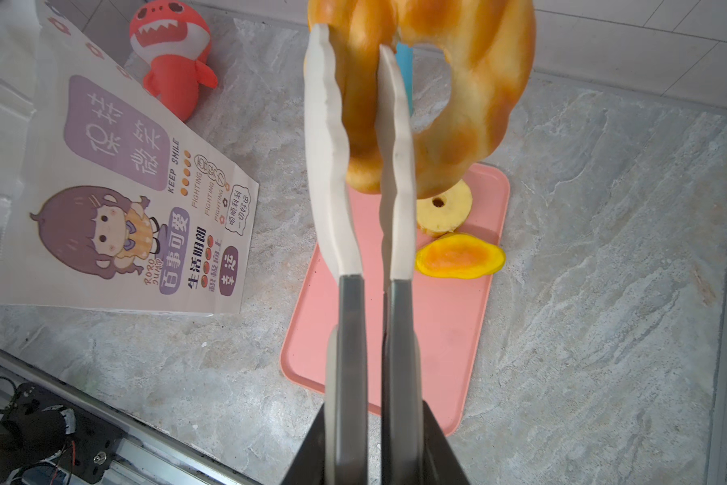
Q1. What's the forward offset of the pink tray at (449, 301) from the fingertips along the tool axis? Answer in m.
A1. 0.271 m or so.

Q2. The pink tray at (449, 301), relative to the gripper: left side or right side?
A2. For the pink tray at (449, 301), it's right.

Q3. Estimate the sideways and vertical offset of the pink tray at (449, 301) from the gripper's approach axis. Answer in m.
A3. It's 0.115 m to the right and 0.143 m down.

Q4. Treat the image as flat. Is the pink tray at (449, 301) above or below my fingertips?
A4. In the image, the pink tray at (449, 301) is above the fingertips.

